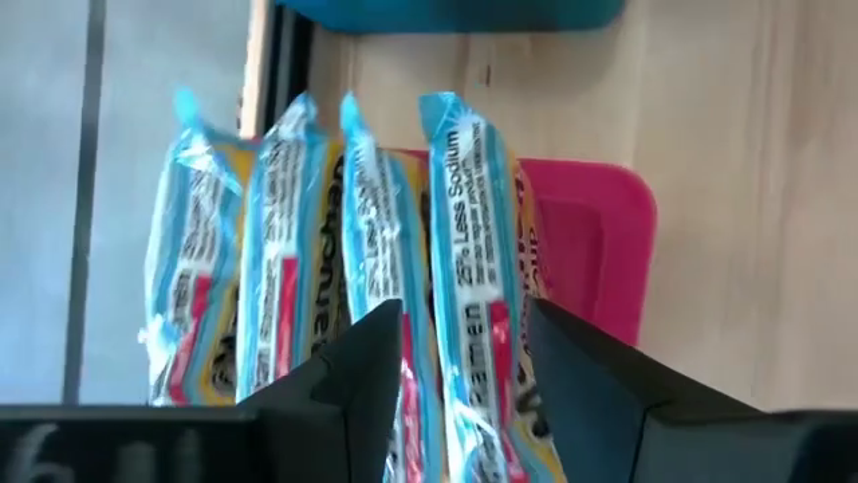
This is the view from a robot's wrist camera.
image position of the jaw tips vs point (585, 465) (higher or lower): higher
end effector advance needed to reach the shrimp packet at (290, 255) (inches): 1.0
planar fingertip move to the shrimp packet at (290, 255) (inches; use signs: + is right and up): [-2.1, +0.3]
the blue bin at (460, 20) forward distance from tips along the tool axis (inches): 5.9
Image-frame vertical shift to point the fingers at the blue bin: up
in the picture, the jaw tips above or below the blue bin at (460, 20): below
